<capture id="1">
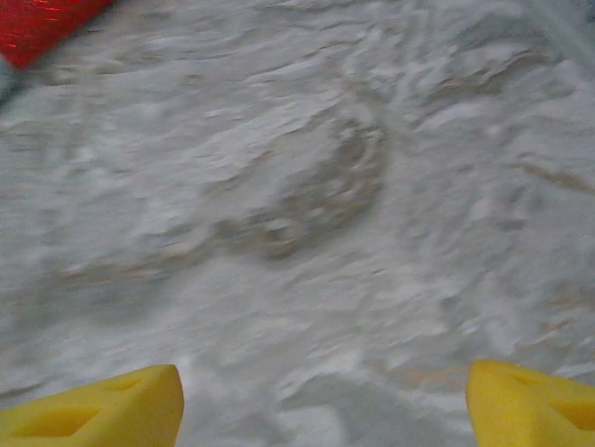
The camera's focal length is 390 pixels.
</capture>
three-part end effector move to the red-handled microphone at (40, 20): left: 20 cm; up: 9 cm; forward: 24 cm
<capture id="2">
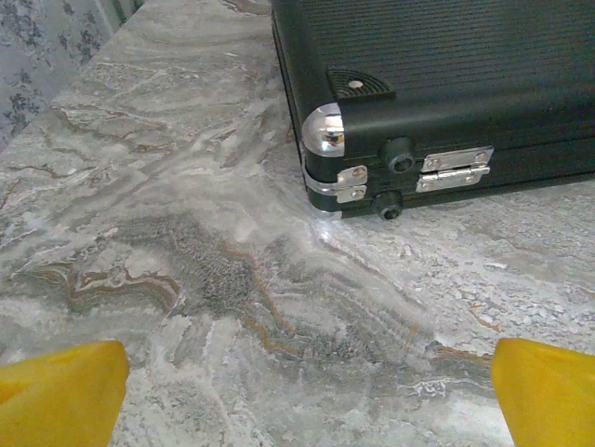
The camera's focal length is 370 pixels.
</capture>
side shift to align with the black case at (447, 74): right: 6 cm
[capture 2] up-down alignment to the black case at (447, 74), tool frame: up: 6 cm
